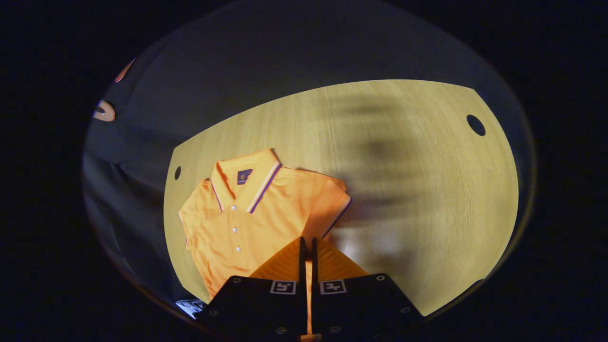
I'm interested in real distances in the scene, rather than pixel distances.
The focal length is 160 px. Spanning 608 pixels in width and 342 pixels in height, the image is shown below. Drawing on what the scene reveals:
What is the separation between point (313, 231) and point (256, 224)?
12.0 centimetres

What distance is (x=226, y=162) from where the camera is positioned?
0.29m

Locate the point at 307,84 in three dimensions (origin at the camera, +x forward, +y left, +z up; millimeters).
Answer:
(257, -5, 207)

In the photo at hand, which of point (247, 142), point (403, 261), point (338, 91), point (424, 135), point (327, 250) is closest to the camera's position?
point (327, 250)

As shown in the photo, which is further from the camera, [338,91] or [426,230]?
[338,91]

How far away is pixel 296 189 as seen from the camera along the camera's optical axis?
21.6 cm

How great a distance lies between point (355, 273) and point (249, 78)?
0.34 meters

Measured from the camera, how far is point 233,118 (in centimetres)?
33.9

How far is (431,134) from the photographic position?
173 mm

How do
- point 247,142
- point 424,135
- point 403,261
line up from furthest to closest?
1. point 247,142
2. point 424,135
3. point 403,261

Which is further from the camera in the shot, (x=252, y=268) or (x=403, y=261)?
(x=252, y=268)

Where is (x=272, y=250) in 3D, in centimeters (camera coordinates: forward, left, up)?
(20.2, 4.9, -13.1)

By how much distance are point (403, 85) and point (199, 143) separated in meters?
0.56

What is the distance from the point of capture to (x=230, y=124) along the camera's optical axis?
335 mm

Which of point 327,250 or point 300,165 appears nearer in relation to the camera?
point 327,250

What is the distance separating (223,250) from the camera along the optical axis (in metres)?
0.23

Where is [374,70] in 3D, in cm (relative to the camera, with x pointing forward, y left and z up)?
(19.8, -13.2, 22.5)

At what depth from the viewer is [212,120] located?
0.34m

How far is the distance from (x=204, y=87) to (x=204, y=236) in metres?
0.36

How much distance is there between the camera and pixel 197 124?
34.2cm

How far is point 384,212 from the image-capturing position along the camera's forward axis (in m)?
0.18

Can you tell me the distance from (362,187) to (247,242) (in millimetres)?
210

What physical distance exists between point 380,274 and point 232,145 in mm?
354
